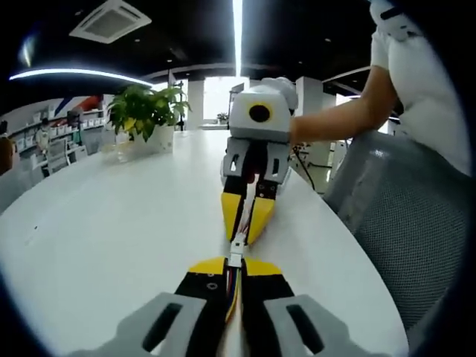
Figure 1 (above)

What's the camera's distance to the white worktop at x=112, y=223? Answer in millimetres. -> 185mm
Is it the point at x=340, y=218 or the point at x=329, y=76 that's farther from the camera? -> the point at x=329, y=76
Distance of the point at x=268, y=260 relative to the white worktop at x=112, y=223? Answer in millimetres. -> 233mm
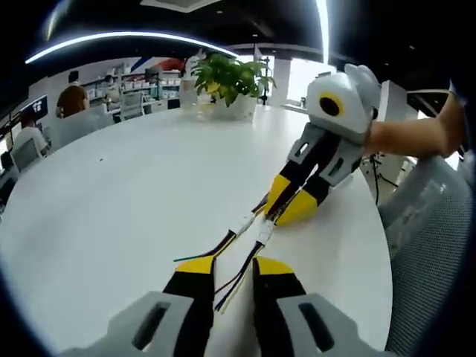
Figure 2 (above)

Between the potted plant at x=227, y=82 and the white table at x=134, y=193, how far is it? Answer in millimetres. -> 563mm
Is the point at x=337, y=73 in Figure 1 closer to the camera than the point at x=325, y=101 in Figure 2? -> no
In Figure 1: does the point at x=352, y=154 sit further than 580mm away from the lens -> no
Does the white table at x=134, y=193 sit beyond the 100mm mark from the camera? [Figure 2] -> yes
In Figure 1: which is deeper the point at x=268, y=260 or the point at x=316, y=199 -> the point at x=316, y=199
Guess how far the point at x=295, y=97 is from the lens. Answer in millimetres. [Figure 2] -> 4598mm
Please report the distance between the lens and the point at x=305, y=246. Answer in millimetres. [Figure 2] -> 149mm
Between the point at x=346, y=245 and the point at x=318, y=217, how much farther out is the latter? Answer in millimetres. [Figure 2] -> 41mm
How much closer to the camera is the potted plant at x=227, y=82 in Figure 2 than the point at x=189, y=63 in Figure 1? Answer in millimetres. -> 3389mm
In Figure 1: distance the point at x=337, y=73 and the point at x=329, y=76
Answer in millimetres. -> 391mm
